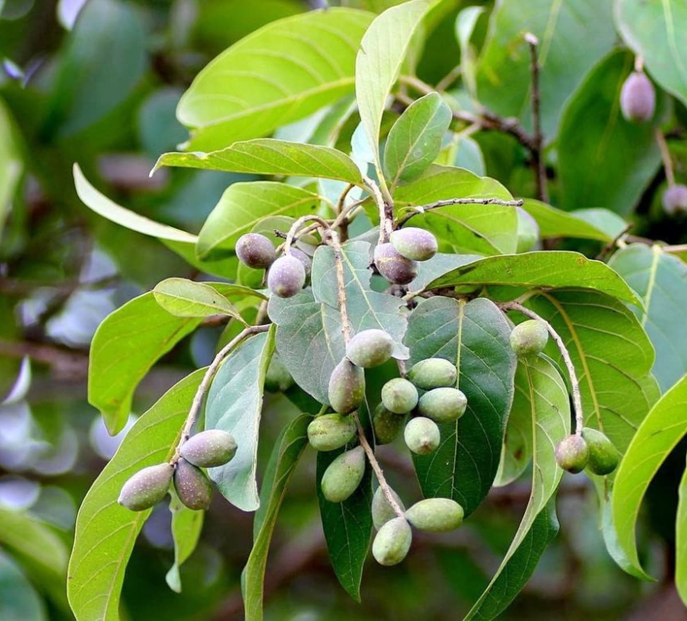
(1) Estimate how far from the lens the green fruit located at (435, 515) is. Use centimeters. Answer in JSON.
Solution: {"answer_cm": 60.3}
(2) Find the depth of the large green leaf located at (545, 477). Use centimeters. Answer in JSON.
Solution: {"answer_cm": 65.2}
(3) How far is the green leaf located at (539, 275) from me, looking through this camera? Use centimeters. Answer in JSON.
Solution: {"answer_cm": 67.2}
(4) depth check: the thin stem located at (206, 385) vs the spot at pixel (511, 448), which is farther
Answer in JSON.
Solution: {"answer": "spot at pixel (511, 448)"}
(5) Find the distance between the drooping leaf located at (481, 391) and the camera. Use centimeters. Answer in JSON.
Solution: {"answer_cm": 66.5}
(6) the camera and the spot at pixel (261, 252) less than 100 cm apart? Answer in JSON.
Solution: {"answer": true}
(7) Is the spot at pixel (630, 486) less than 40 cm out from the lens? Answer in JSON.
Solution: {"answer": false}
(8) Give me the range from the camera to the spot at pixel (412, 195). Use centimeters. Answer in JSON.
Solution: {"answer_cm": 72.2}
